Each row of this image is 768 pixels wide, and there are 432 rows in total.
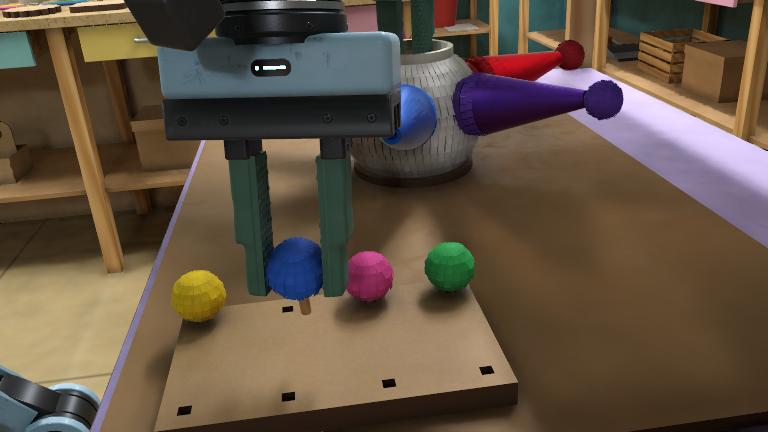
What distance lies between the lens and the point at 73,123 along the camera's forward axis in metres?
2.07

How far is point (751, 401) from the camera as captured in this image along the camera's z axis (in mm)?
358

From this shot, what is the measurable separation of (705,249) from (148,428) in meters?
0.42

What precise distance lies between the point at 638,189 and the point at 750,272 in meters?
0.17

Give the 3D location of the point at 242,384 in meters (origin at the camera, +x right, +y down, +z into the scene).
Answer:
(-0.079, 0.094, 0.372)

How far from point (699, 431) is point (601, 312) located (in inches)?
4.26

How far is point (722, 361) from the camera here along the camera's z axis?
0.39 m

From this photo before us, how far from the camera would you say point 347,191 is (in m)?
0.34

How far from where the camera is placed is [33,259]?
2418mm

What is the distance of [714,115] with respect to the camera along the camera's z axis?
2.53 metres

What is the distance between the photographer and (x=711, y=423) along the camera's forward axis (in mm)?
349

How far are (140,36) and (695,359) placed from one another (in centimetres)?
192.3

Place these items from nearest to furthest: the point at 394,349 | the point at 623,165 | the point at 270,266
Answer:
the point at 270,266
the point at 394,349
the point at 623,165

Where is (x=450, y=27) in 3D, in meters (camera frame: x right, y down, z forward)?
(0.480, -1.362, 4.824)

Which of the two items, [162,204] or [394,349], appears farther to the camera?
[162,204]

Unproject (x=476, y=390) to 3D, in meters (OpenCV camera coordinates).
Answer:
(0.050, 0.094, 0.359)

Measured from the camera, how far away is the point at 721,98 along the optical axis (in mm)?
2669

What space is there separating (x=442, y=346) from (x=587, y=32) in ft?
2.89

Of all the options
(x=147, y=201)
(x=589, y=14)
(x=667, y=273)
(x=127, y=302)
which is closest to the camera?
(x=667, y=273)

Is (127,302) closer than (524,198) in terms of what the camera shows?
No

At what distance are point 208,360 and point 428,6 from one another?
1.429 feet

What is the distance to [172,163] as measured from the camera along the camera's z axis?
2.31 metres

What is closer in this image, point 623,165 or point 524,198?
point 524,198
